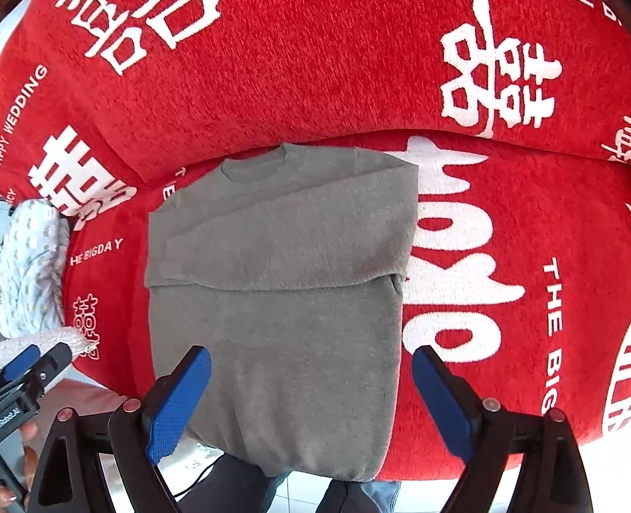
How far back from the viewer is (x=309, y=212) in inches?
13.19

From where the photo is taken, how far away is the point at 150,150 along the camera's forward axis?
375 mm

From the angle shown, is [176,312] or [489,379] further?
[176,312]

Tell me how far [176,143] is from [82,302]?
519 millimetres

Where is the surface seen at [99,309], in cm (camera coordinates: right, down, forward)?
(-51.8, 11.7, 47.9)

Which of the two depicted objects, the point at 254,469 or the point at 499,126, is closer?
the point at 499,126

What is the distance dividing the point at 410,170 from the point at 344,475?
42.3 centimetres

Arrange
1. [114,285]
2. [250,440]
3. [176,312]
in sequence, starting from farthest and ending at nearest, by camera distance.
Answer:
1. [114,285]
2. [176,312]
3. [250,440]

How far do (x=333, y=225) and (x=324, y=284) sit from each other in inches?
2.83

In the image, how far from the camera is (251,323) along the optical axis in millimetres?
335

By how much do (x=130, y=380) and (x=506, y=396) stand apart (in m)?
0.686

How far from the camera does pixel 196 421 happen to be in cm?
35.2

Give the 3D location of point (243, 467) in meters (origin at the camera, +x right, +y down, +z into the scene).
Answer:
(-0.122, 0.352, 0.334)

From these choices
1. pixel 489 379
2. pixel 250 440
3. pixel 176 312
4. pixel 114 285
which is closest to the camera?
pixel 489 379

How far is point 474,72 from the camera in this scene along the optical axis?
20.9cm

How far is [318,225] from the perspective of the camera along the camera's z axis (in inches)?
12.88

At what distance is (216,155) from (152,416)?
431 mm

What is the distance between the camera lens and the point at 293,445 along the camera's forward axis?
292 mm

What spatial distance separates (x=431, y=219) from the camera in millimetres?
306

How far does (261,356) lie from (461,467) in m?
0.310

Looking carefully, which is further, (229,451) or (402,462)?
(229,451)

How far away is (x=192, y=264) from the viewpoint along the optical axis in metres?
0.376

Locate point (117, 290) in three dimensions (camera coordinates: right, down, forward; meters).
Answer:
(-0.444, 0.067, 0.477)
